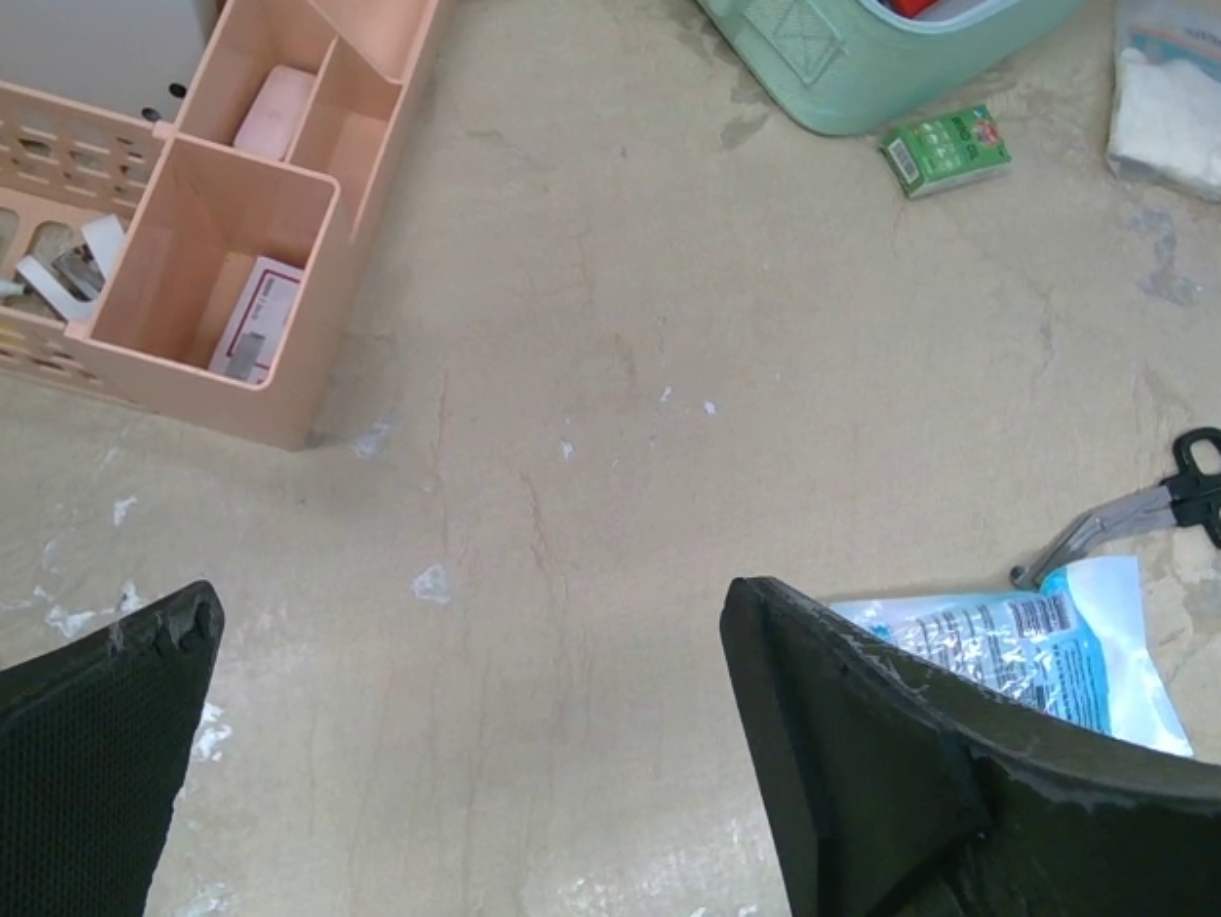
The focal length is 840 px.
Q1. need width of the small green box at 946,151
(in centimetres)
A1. approx. 3.7 cm

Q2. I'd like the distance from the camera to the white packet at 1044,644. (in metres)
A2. approx. 0.363 m

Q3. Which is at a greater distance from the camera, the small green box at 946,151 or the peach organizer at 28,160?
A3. the small green box

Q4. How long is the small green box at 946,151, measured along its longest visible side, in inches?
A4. approx. 2.3 in

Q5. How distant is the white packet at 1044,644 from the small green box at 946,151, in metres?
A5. approx. 0.243 m

